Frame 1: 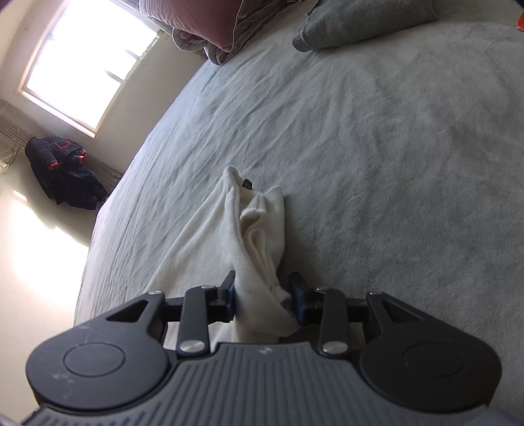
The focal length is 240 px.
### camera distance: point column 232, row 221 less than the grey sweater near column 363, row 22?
Yes

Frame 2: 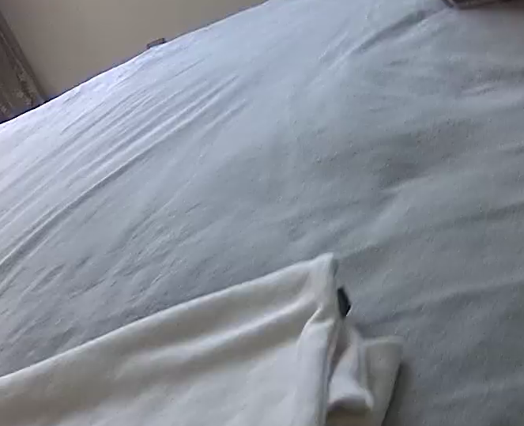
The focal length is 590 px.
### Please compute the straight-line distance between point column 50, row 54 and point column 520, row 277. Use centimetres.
Approx. 260.6 centimeters

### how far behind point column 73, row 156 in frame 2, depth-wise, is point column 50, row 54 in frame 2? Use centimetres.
Approx. 170.5 centimeters

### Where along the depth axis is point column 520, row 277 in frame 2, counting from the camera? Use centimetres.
Approx. 23.3 centimeters

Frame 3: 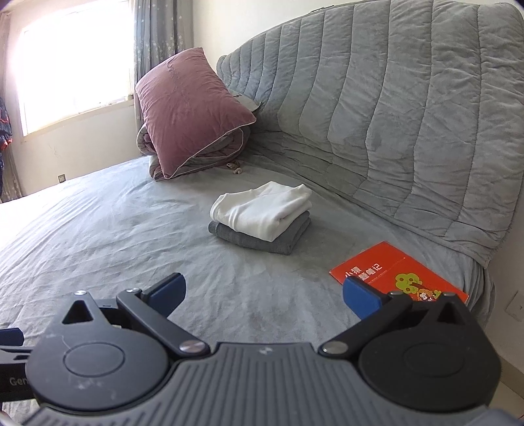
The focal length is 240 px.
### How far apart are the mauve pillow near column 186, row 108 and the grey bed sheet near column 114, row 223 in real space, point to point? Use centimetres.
Approx. 47.4 centimeters

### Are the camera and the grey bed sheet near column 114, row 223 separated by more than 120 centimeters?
No

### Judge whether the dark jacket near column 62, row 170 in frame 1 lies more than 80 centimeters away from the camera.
Yes

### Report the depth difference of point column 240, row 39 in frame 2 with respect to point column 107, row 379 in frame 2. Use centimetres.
Approx. 69.6 centimeters

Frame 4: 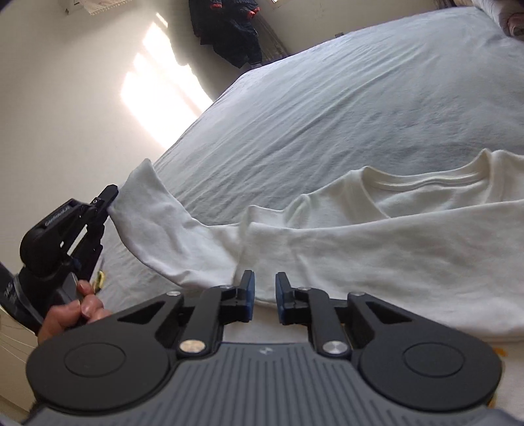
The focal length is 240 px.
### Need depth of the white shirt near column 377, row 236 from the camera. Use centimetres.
Approx. 19.0 centimeters

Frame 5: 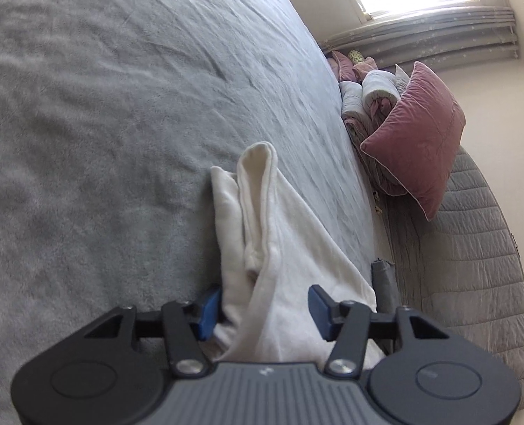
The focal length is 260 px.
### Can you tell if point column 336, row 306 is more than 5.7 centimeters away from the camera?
Yes

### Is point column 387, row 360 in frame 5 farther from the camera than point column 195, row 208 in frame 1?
No

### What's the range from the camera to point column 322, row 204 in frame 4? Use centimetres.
Approx. 25.6 centimeters

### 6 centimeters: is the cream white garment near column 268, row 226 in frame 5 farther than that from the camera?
Yes

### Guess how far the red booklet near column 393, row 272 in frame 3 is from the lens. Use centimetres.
Approx. 39.5 centimeters

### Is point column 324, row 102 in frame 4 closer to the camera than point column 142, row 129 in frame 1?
Yes

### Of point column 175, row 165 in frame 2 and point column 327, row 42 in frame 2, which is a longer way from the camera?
Point column 327, row 42 in frame 2

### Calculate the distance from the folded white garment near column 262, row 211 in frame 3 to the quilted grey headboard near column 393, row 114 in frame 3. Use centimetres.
Approx. 39.5 centimeters

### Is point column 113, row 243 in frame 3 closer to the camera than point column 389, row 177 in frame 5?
Yes

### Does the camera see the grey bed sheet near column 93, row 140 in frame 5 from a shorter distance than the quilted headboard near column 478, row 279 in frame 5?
Yes

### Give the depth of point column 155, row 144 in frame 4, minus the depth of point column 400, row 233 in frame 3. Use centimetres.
120.2 centimeters

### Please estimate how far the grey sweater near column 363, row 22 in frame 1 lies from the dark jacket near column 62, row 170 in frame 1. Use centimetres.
Approx. 271.6 centimeters

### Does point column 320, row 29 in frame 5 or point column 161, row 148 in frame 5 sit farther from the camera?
Point column 320, row 29 in frame 5

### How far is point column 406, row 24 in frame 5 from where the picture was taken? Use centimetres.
Approx. 155.7 centimeters

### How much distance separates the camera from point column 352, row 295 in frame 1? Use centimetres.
Approx. 12.3 centimeters

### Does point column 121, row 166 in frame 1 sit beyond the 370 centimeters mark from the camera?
No

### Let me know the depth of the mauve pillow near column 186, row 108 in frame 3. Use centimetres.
Approx. 79.4 centimeters

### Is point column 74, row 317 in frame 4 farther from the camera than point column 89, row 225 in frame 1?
No

